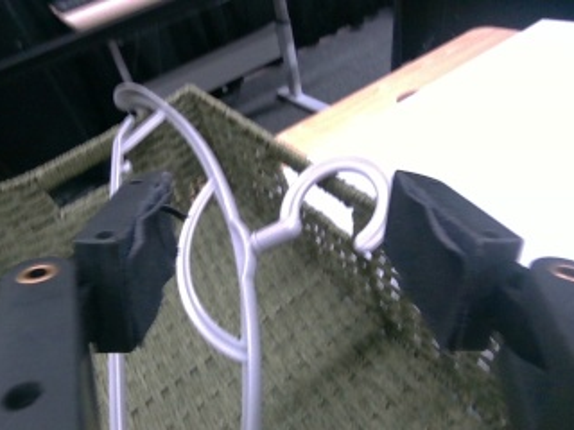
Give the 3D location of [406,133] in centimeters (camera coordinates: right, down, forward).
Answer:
(13.9, -9.6, 46.9)

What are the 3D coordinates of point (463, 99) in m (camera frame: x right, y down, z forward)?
(0.220, -0.145, 0.505)

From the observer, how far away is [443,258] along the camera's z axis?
0.278 ft

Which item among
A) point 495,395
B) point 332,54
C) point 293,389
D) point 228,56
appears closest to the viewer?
point 495,395

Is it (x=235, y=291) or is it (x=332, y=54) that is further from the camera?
(x=332, y=54)

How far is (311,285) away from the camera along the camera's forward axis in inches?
12.28

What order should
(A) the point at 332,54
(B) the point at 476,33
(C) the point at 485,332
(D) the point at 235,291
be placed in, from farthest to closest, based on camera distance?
1. (A) the point at 332,54
2. (B) the point at 476,33
3. (D) the point at 235,291
4. (C) the point at 485,332

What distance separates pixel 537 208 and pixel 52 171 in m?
0.423

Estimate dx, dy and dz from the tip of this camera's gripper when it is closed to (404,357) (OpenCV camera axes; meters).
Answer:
(0.075, 0.087, 0.147)

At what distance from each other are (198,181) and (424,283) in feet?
1.155

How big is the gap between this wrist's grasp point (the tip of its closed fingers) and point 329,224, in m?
0.159

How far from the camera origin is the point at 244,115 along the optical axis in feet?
6.590

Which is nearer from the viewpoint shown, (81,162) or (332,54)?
(81,162)

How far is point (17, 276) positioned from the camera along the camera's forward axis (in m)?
0.068

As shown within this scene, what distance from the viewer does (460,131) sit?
1.480 ft

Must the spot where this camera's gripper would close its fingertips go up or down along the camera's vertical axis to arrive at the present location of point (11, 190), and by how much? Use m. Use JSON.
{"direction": "up", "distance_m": 0.028}

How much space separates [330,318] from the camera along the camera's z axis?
290mm

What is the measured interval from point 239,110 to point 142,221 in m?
2.075

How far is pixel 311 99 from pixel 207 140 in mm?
1627

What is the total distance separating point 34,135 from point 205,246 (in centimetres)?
144.8

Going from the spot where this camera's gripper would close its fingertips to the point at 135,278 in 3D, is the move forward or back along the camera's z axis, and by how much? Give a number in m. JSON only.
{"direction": "back", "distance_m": 0.036}

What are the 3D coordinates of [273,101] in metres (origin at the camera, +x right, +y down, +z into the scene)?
(-0.075, -0.606, 2.066)

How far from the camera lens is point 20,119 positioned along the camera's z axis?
1.390 metres

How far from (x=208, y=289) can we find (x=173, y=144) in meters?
0.156

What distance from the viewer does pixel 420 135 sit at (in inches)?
18.09

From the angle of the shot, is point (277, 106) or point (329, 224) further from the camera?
point (277, 106)

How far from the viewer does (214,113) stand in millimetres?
347
